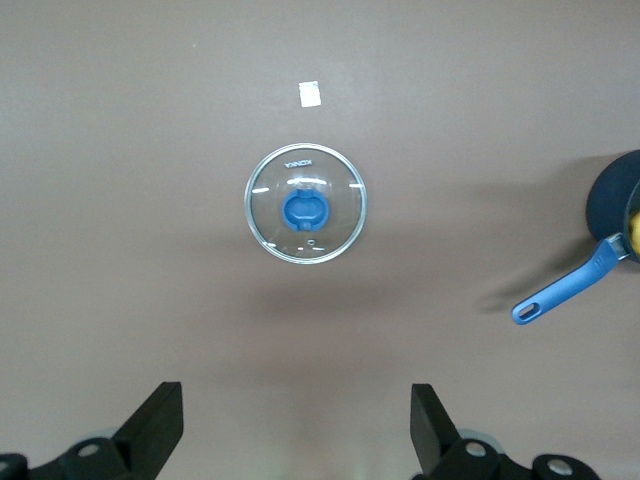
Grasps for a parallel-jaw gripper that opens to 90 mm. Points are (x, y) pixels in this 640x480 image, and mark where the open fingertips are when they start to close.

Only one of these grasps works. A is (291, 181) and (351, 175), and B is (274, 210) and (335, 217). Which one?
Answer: B

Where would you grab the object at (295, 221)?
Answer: [[275, 207], [335, 208]]

